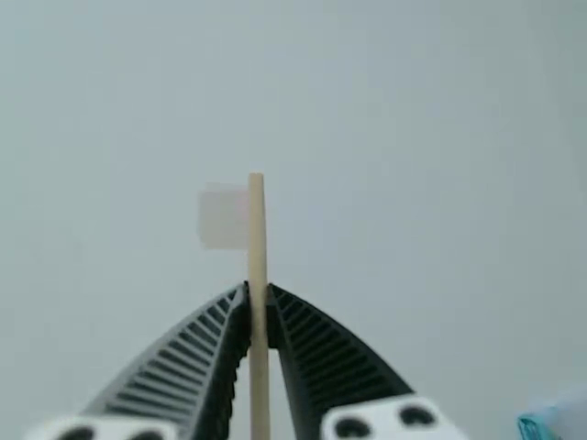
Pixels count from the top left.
**Which one's nearer, the surface at 581,332 or the surface at 129,126? Tell me briefly.**
The surface at 129,126, by the look of it.

**Is the surface at 87,117 in front of the plain light wall near 440,138, as seen from the camera? Answer yes or no.**
yes

**The surface at 123,315 is it farther from camera than the surface at 289,79? Answer yes or no.**
no

